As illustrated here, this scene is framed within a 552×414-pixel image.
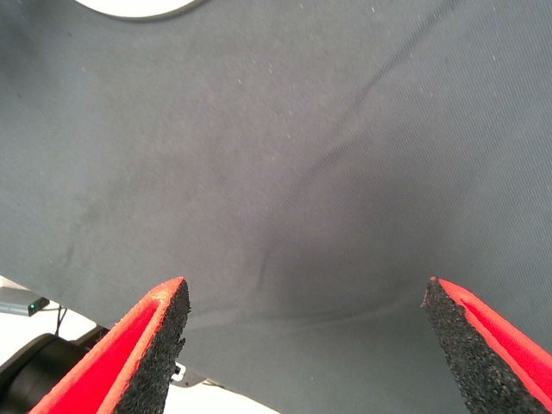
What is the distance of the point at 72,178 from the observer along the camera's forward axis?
201 millimetres

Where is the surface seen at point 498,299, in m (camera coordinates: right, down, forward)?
(0.127, 0.049, 0.188)

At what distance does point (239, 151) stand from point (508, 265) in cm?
16.2

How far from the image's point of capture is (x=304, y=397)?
223 mm

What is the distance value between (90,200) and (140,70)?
0.084 metres

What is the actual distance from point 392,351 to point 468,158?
122mm

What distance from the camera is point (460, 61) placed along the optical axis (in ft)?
0.522

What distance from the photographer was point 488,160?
0.169m

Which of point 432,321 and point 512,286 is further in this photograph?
point 512,286

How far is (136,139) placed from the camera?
0.620 ft

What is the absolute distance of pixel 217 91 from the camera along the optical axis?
0.579ft

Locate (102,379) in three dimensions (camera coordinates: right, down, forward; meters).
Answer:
(-0.034, 0.032, 0.064)

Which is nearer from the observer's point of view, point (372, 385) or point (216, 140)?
point (216, 140)

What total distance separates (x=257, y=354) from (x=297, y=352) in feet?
0.087

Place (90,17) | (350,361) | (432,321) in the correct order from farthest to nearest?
(350,361)
(90,17)
(432,321)

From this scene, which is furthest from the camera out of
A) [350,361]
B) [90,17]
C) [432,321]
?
[350,361]

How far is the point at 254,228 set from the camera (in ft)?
0.641

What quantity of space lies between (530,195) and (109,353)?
200mm

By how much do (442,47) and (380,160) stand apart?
0.061 meters

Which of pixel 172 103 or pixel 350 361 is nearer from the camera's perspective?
pixel 172 103

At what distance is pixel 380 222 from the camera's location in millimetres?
185

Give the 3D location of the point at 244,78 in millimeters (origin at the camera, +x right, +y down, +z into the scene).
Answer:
(-17, -70, 173)

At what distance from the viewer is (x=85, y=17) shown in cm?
17.4
